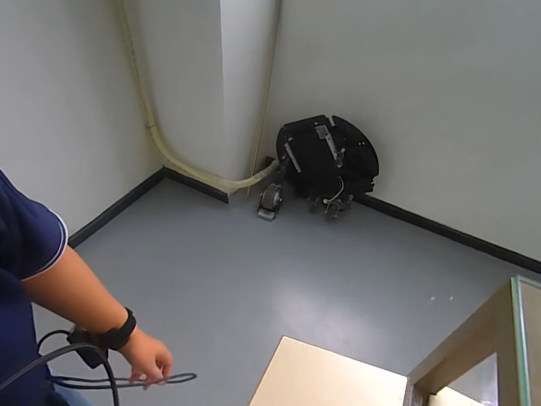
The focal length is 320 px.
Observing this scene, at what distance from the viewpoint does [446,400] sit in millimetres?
549

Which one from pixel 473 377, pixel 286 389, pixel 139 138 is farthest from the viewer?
pixel 139 138

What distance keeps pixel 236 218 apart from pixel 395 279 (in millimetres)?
915

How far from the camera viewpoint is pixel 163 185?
193.9 centimetres

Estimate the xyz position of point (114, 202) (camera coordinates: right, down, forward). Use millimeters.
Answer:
(-947, -1, 1932)

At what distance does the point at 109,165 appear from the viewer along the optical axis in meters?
1.903

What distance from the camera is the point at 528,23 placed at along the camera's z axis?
1.150 meters

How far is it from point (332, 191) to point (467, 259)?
0.763 meters

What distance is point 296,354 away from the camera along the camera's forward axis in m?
0.627

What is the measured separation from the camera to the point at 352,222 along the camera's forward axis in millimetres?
1823

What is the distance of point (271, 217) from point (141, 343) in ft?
4.388

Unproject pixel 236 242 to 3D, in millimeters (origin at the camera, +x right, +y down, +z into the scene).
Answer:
(-195, 222, 1817)

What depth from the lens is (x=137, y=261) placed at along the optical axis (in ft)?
5.852

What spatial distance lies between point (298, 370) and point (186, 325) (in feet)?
3.395

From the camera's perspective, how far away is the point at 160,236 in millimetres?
1882

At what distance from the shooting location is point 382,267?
1653 mm

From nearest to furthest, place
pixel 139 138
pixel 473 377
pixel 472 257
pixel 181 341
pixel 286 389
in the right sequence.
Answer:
pixel 286 389 < pixel 473 377 < pixel 181 341 < pixel 472 257 < pixel 139 138

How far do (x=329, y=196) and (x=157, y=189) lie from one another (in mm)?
1025

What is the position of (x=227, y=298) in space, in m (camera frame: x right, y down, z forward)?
(-0.216, 0.482, 1.609)

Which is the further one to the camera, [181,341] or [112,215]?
[112,215]

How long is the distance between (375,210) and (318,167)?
44.1cm

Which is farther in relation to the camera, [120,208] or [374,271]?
[120,208]

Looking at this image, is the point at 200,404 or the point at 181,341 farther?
the point at 181,341
